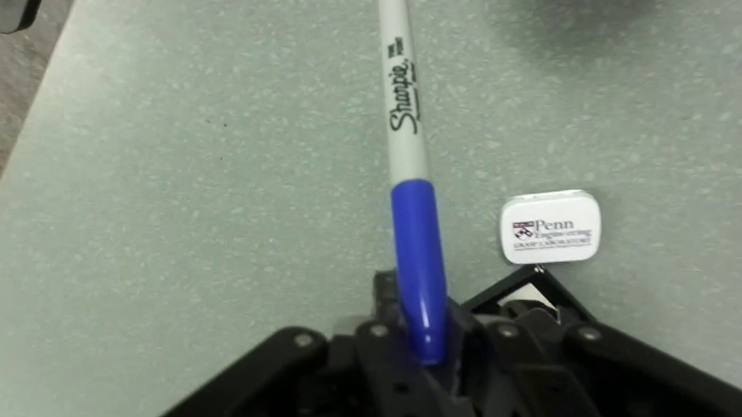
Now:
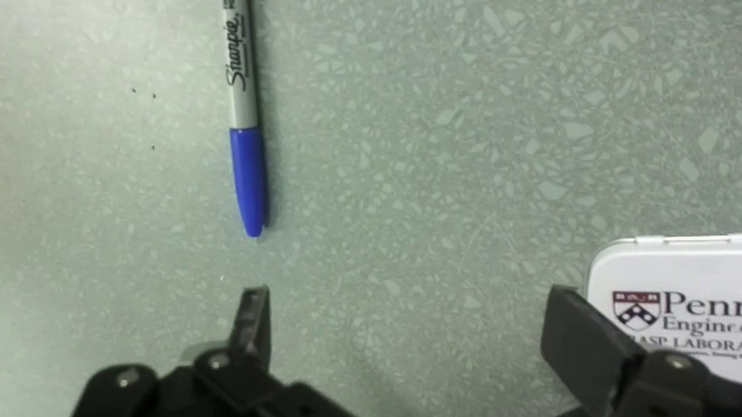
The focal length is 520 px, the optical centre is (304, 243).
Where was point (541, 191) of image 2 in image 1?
[476, 174]
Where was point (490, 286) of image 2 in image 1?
[448, 226]
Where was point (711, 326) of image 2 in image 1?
[555, 234]
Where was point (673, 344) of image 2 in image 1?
[539, 244]
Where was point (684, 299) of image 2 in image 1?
[544, 222]
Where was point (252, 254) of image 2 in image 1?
[296, 222]
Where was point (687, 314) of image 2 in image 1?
[545, 230]
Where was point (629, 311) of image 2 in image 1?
[520, 231]
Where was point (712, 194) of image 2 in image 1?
[553, 172]
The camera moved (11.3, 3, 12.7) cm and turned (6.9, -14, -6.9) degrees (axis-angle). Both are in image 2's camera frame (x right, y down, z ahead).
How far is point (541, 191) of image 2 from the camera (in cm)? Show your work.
In image 1: (476, 174)
Lens distortion: small
With the camera's turn undone = (476, 174) rotated by (-6.9, 14, 6.9) degrees = (635, 264)
Disparity in x = 635 − 541 = 94 px
Pixels from centre = 635 − 304 = 331 px
Depth = (focal length × move right − pixels from centre × move ahead) / disparity = (520 × 11.3 − 331 × 12.7) / 94 = (5876 − 4203.7) / 94 = 1672.3 / 94 = 17.8 cm
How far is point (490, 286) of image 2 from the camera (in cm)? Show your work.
In image 1: (448, 226)
Lens distortion: small
With the camera's turn undone = (448, 226) rotated by (-6.9, 14, 6.9) degrees = (596, 318)
Disparity in x = 596 − 490 = 106 px
Pixels from centre = 596 − 304 = 292 px
Depth = (focal length × move right − pixels from centre × move ahead) / disparity = (520 × 11.3 − 292 × 12.7) / 106 = (5876 − 3708.4) / 106 = 2167.6 / 106 = 20.4 cm
